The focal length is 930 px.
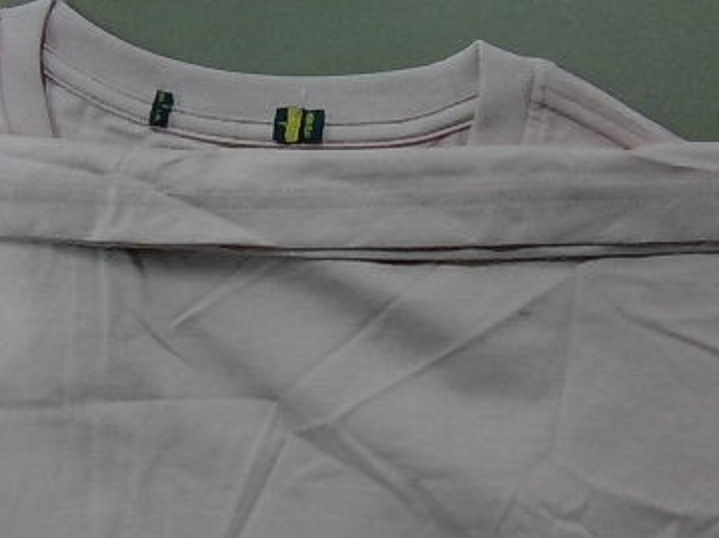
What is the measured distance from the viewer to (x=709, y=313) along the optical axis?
28.1 centimetres

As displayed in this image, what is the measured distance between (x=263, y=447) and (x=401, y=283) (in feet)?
0.235

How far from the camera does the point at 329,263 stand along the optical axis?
0.305 meters

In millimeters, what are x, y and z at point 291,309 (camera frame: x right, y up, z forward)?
(-23, -13, 308)

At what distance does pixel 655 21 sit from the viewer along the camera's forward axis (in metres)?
0.288

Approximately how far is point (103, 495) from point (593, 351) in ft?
0.564

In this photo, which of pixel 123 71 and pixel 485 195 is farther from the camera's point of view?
pixel 123 71

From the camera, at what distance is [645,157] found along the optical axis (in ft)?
0.928

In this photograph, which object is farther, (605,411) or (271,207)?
(271,207)

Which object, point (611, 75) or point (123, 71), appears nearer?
point (611, 75)

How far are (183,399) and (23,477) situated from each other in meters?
0.067

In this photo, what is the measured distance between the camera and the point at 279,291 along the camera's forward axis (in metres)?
0.309

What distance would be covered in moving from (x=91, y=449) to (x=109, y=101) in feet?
0.398

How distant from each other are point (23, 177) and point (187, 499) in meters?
0.126

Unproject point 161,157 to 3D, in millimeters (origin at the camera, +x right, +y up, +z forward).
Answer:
(-68, 38, 315)

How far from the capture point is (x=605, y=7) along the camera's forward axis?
29.1 centimetres

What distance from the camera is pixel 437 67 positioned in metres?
0.301

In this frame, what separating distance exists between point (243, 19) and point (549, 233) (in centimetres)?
12.6

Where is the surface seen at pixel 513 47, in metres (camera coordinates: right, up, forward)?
(0.049, 0.070, 0.297)

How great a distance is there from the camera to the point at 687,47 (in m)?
0.286

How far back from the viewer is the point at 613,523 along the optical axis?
0.284 metres
